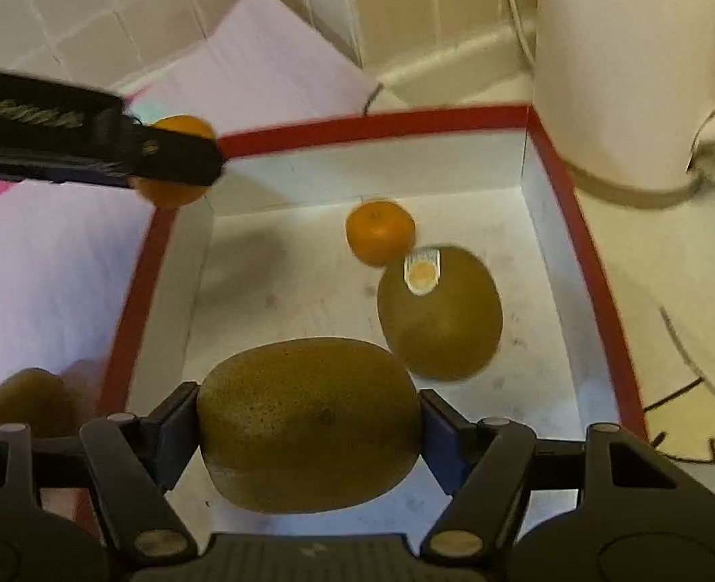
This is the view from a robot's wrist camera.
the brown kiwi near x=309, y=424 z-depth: 11 cm
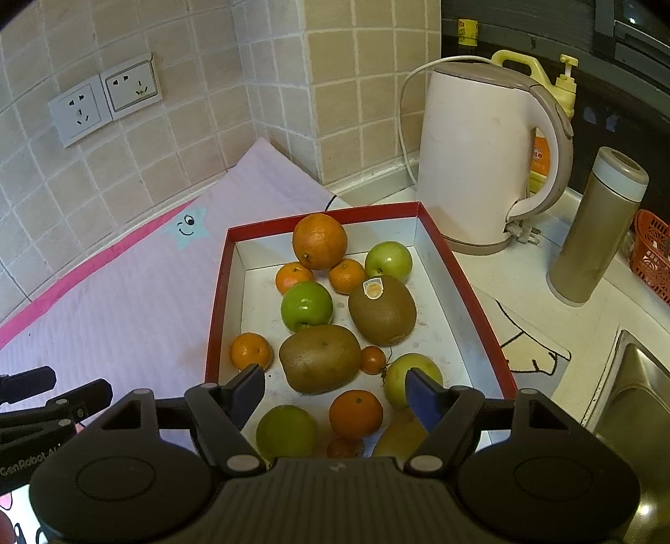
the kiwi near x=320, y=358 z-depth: 24 cm
